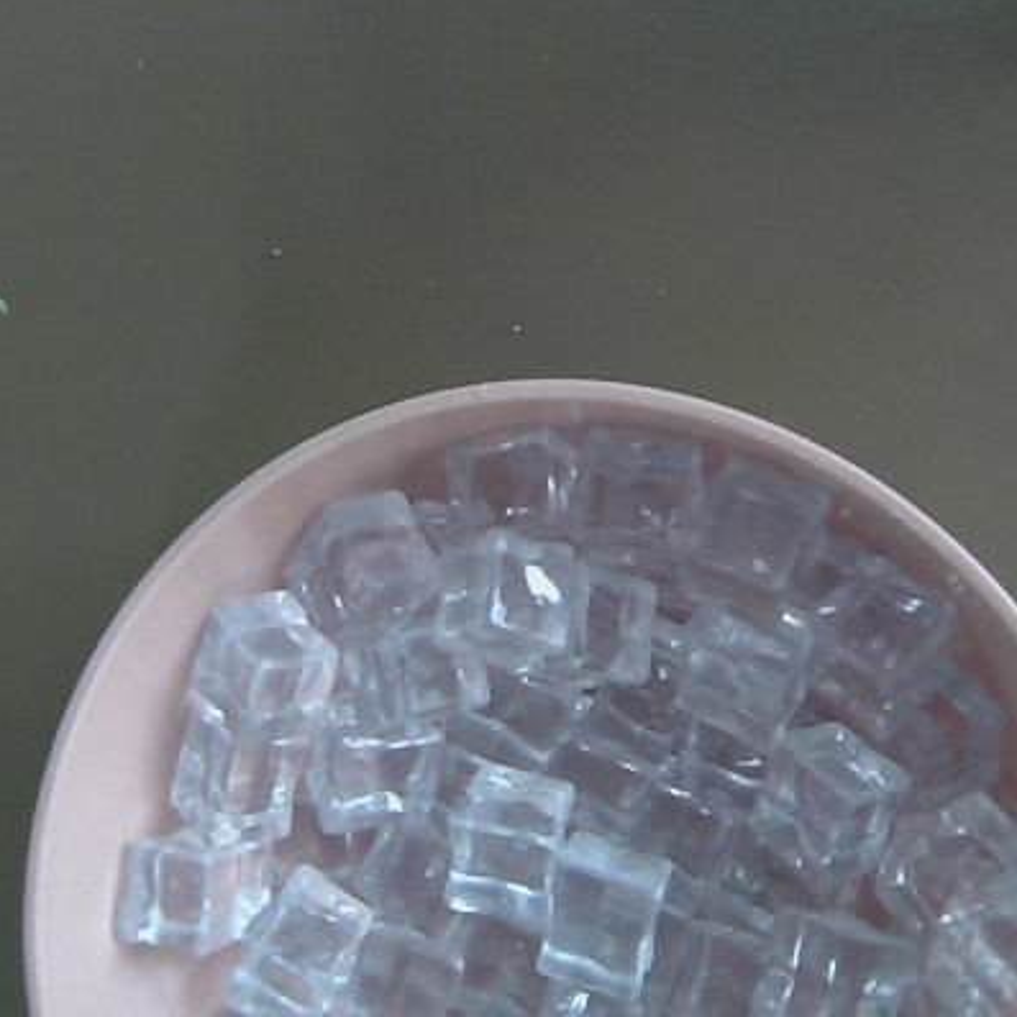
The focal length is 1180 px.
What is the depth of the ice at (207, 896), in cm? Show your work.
Real size ≈ 3.0 cm
Endpoints: (122, 882), (266, 906)
Size in pixels = √((266 − 122)² + (906 − 882)²) = 146 px
Distance from the camera = focal length × real size ÷ size in pixels = 1180 × 3.0 ÷ 146 = 24.2 cm
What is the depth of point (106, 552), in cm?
33.1
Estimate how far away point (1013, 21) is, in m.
0.298
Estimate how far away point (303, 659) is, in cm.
24.5
